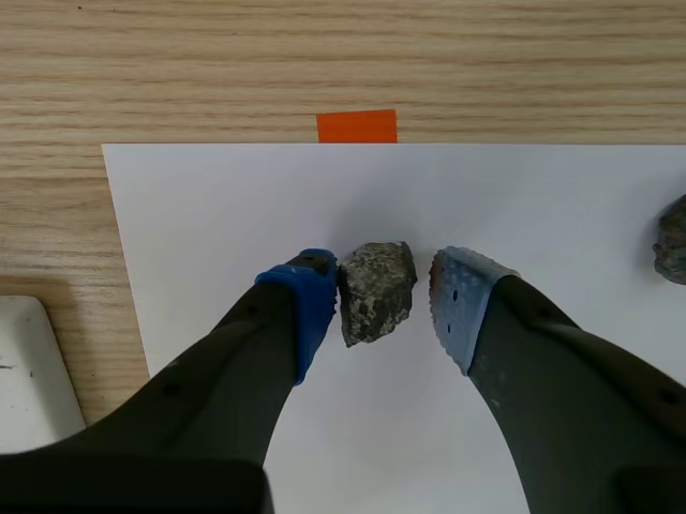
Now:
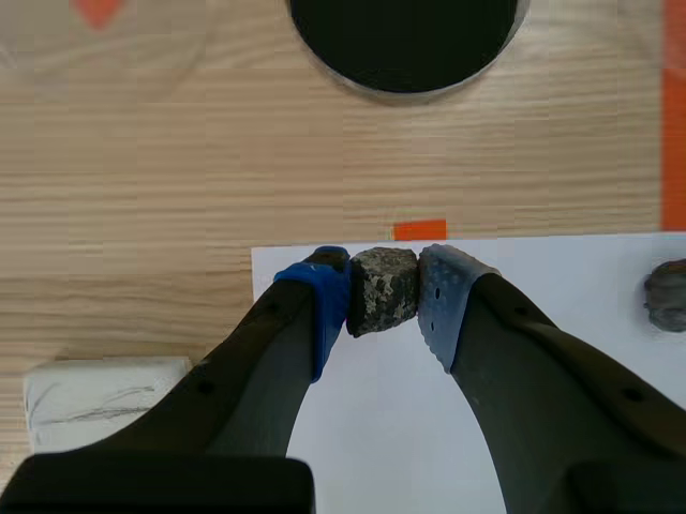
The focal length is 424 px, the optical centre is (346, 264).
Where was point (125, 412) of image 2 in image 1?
out of view
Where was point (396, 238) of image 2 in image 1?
[322, 136]
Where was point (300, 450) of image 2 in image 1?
hidden
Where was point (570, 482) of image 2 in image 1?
on the gripper
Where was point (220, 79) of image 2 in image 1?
out of view
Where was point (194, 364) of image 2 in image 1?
[48, 304]
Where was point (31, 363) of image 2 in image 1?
out of view
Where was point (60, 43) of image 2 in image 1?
out of view
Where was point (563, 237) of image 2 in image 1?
[563, 146]
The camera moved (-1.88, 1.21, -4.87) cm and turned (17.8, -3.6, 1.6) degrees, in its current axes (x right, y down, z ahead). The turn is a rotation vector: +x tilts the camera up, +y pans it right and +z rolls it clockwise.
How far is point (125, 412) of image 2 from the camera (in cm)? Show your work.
Match in image 1: out of view, so can't triangulate
Depth ~ 15.4 cm
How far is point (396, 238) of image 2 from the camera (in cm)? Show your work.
Match in image 1: (322, 136)
Lens distortion: small
With the camera's turn undone = (322, 136) rotated by (-17.8, 3.6, -1.6) degrees = (348, 272)
Parallax in x = 348 - 396 = -48 px
Pixels from centre = 348 - 346 = 2 px
Depth = (focal length * move right - pixels from centre * move ahead) / parallax = (424 * (-1.88) - 2 * (-4.87)) / (-48) = (-797.12 - (-9.74)) / (-48) = -787.38 / (-48) = 16.4 cm
